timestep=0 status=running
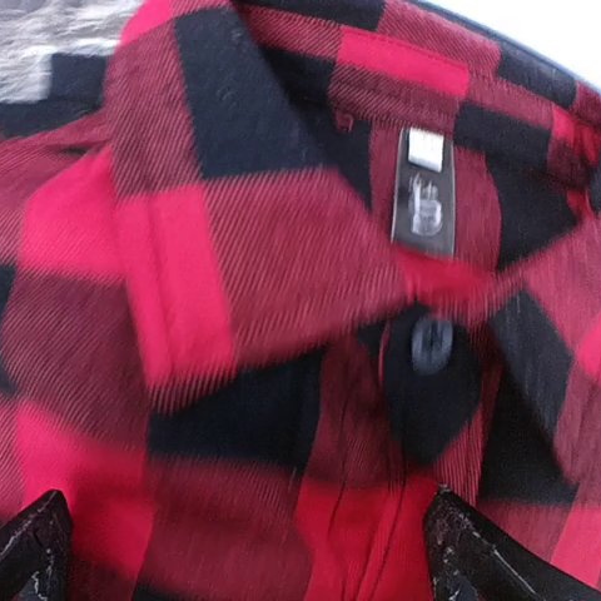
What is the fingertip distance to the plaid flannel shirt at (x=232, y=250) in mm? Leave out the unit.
63

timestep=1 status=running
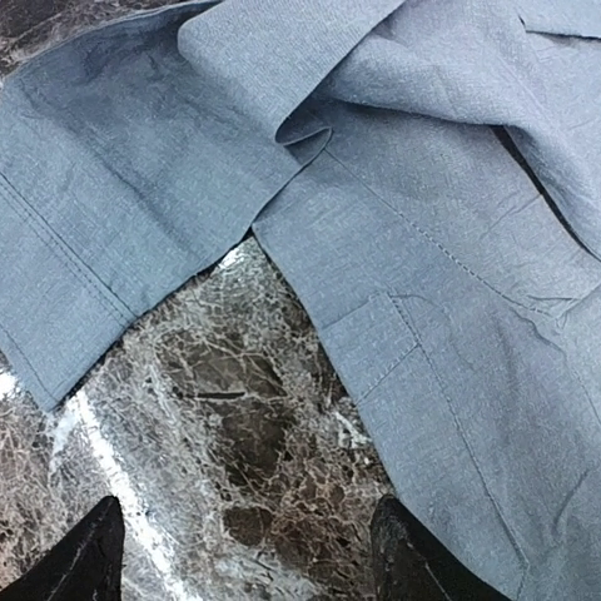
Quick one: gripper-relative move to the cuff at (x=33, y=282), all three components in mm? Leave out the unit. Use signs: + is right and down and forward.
[-89, -24, +88]

